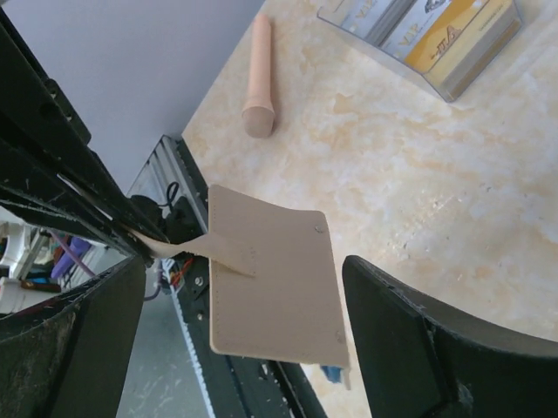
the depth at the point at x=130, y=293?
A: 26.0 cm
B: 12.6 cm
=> B
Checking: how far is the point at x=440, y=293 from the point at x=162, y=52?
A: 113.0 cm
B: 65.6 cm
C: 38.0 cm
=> B
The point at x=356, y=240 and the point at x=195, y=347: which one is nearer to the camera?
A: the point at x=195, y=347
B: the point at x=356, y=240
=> B
